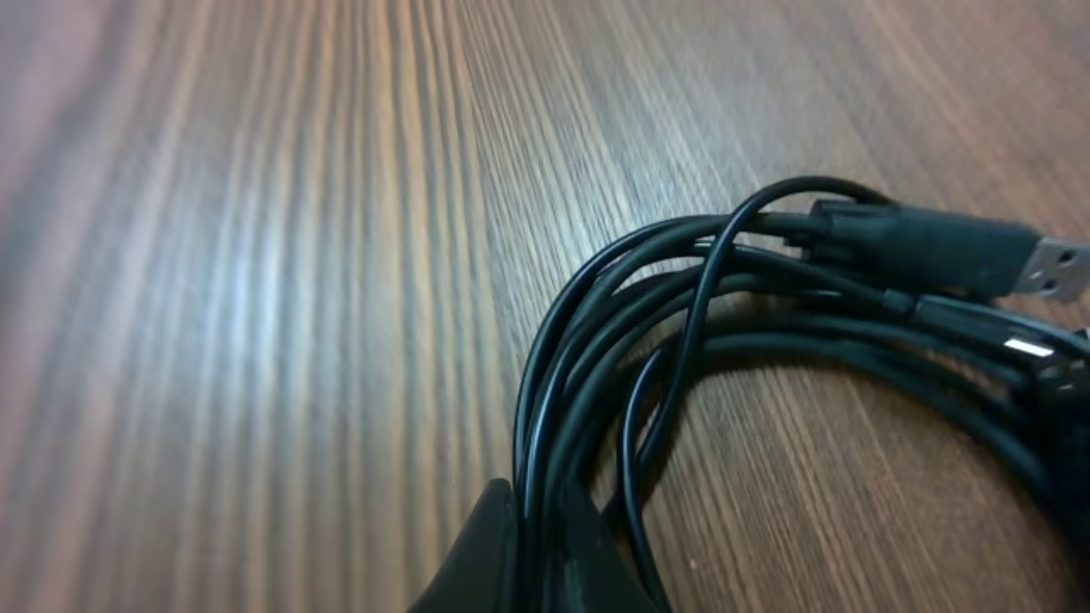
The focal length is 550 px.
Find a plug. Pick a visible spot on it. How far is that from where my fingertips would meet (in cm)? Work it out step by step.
Where the fingertips would meet: pixel (538, 507), depth ≈ 9.5 cm
Plug: pixel (981, 256), depth ≈ 10.9 cm
Forward = object depth - fingertip depth = 10.9 - 9.5 = 1.4 cm
Right of the fingertips ≈ 8.8 cm
Down from the fingertips ≈ -4.5 cm
Distance = sqrt(forward^2 + right^2 + down^2) = sqrt(1.4^2 + 8.8^2 + (-4.5)^2) = 10.0 cm
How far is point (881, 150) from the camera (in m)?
0.145
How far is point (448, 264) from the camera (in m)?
0.141
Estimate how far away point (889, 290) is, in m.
0.116
